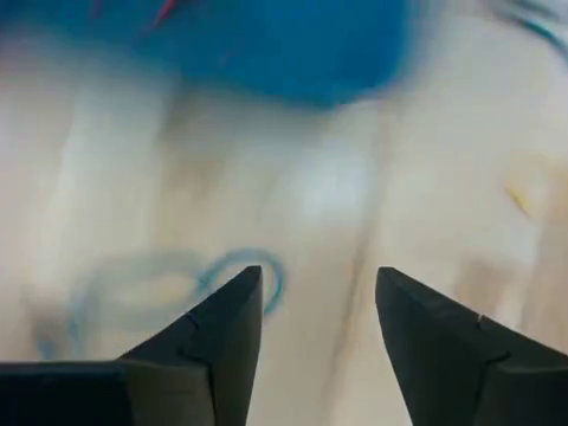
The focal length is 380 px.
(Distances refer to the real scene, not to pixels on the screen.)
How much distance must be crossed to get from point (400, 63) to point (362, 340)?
0.155m

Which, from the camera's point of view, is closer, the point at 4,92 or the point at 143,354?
the point at 143,354

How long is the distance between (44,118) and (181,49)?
0.080m

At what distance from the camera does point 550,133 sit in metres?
0.217

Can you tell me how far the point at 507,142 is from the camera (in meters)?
0.216

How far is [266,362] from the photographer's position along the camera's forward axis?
0.209m

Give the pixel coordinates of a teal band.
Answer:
(279, 281)

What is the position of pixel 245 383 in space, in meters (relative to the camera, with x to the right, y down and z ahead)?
(-0.008, 0.037, 0.082)

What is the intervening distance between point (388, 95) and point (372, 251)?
3.41 inches

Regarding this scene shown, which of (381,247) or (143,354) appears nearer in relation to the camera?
(143,354)

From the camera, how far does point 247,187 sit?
0.675 ft

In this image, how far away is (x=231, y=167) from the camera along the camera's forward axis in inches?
8.07

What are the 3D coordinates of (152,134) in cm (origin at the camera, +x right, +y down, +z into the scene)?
(-6.9, -4.1, 20.2)

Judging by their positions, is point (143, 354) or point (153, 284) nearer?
point (143, 354)

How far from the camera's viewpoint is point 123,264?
0.202 m

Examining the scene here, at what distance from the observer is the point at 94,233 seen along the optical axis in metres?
0.201

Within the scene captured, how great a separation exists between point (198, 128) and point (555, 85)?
0.667 feet

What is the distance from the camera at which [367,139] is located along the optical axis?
0.690ft
